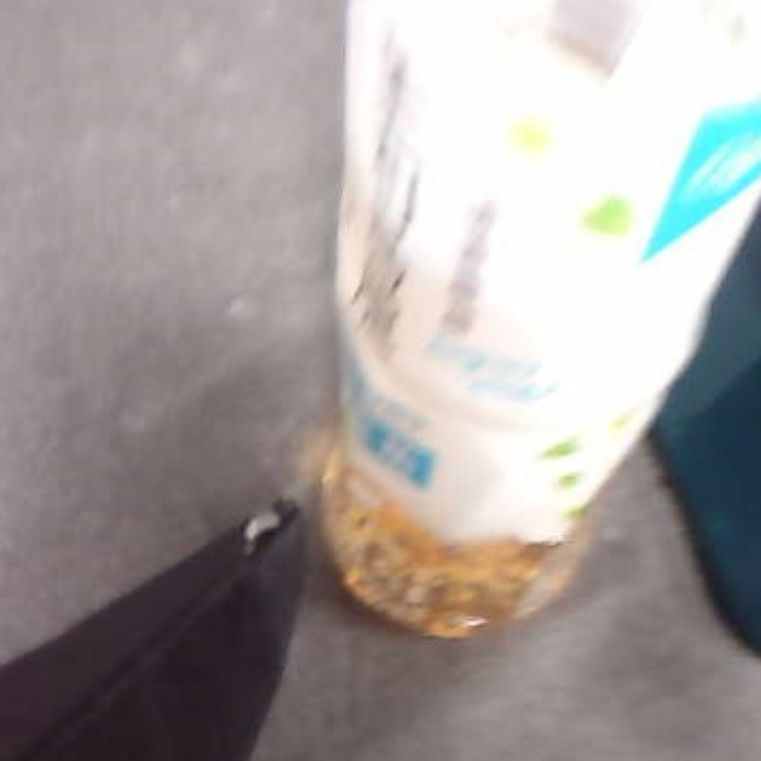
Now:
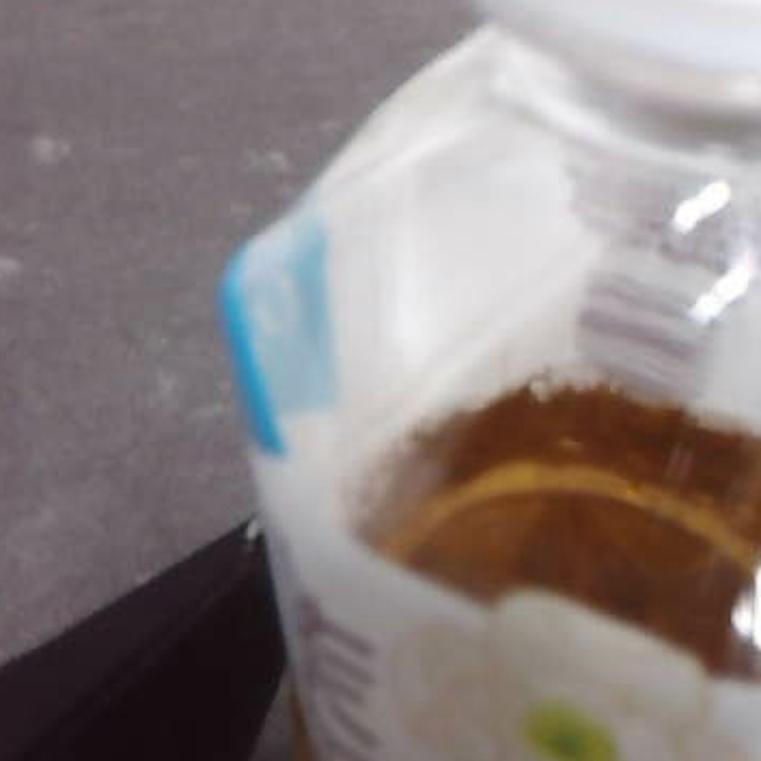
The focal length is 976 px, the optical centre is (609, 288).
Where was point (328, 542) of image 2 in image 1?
moved
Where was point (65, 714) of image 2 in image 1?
on the gripper
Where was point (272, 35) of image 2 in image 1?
out of view
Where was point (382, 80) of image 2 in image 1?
out of view
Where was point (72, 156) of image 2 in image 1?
out of view
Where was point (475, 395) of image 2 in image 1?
hidden
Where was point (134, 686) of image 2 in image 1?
on the gripper
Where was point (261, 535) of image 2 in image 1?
on the gripper
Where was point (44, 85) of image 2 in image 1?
out of view
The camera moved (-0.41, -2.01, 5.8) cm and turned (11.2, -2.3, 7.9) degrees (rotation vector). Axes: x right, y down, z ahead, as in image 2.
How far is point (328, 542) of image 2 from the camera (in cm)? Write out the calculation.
Match in image 1: it moved, so can't triangulate
Depth ≈ 8.9 cm
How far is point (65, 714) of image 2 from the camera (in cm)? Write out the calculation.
Match in image 1: it moves with the camera, so can't triangulate
Depth ≈ 7.7 cm
